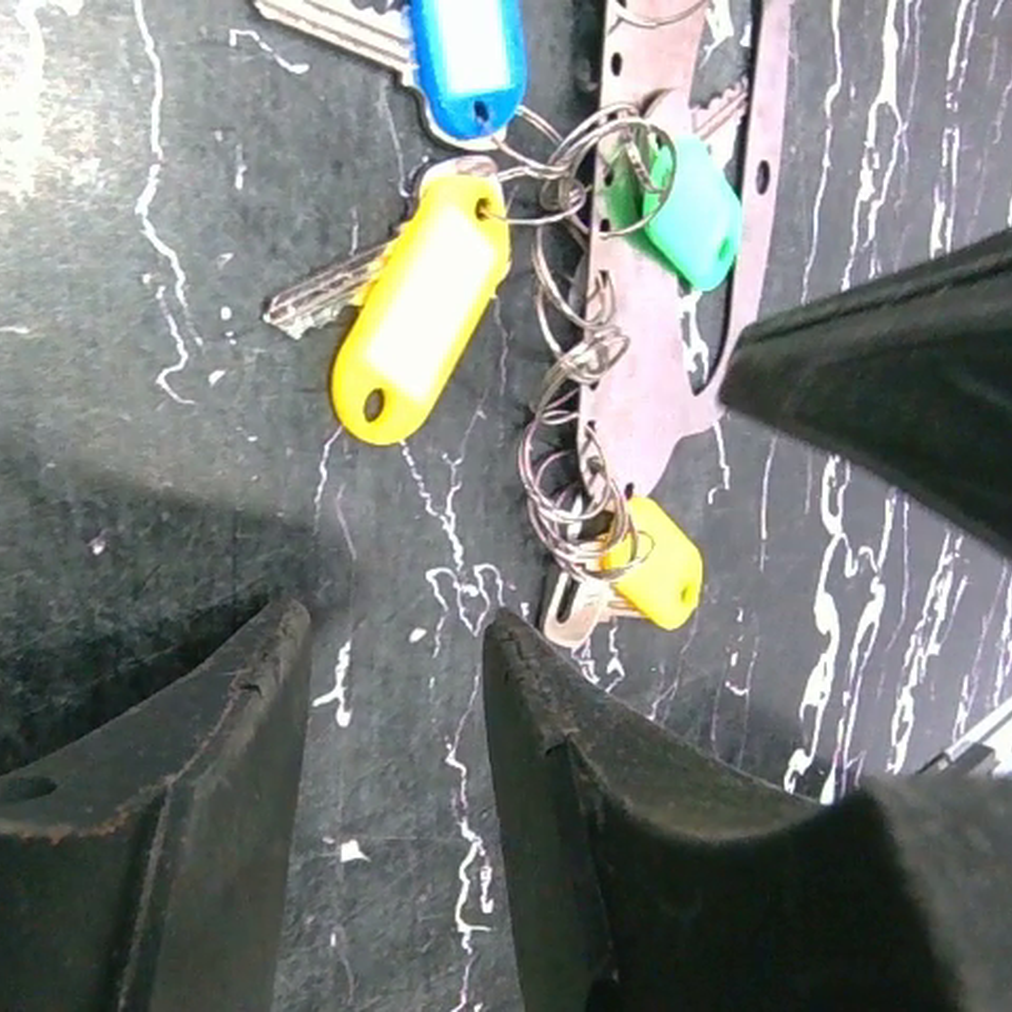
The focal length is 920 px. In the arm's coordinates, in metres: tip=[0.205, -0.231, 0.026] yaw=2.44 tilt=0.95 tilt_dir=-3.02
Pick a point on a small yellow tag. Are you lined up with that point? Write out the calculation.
Small yellow tag: pixel (443, 268)
Spot straight below the gripper: (340, 604)
Offset right in the picture ≈ 0.018 m
Offset up in the picture ≈ 0.057 m
Picture right, in the arm's axes = (cos(yaw), sin(yaw)) = (cos(2.44), sin(2.44)) = (-0.764, 0.645)
Picture up, in the arm's axes = (-sin(yaw), cos(yaw)) = (-0.645, -0.764)
Move = offset right · picture right + offset up · picture up = 0.018 · (-0.764, 0.645) + 0.057 · (-0.645, -0.764) = (-0.051, -0.032) m
Goal = tip + move = (0.205, -0.231) + (-0.051, -0.032) = (0.154, -0.263) m
Length of the move = √((-0.051)² + (-0.032)²) = 0.060 m
Lined up (within 0.02 m)? 0.060 ≥ 0.02, so no
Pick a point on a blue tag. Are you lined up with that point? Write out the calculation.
Blue tag: pixel (485, 43)
Spot straight below the gripper: (340, 604)
Offset right in the picture ≈ 0.027 m
Offset up in the picture ≈ 0.094 m
Picture right, in the arm's axes = (cos(yaw), sin(yaw)) = (cos(2.44), sin(2.44)) = (-0.764, 0.645)
Picture up, in the arm's axes = (-sin(yaw), cos(yaw)) = (-0.645, -0.764)
Move = offset right · picture right + offset up · picture up = 0.027 · (-0.764, 0.645) + 0.094 · (-0.645, -0.764) = (-0.081, -0.054) m
Goal = tip + move = (0.205, -0.231) + (-0.081, -0.054) = (0.124, -0.285) m
Length of the move = √((-0.081)² + (-0.054)²) = 0.097 m
Lined up (within 0.02 m)? 0.097 ≥ 0.02, so no
